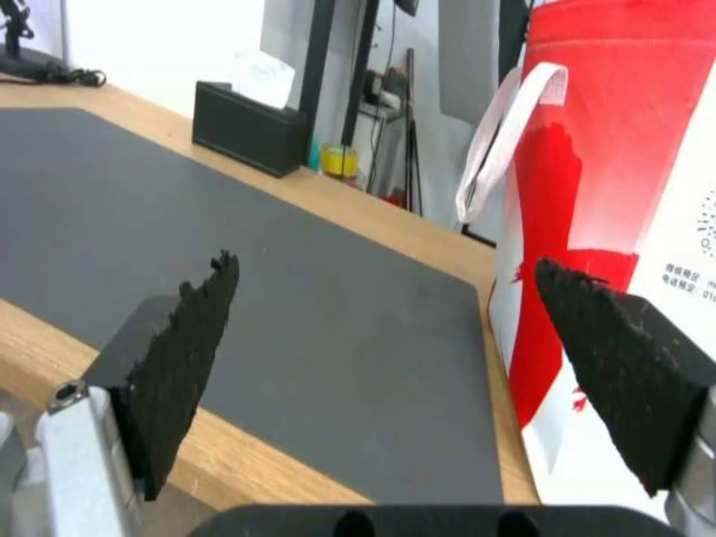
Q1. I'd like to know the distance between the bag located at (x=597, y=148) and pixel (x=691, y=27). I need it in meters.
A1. 0.067m.

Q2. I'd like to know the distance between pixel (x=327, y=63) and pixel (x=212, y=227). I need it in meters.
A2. 0.830m.

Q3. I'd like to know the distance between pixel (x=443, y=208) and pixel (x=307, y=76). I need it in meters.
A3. 2.231m.

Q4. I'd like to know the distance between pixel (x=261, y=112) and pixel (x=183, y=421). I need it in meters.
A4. 0.704m.

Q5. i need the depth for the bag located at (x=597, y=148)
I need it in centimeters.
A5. 25.8cm.

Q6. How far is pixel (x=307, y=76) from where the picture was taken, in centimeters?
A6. 101.3cm.

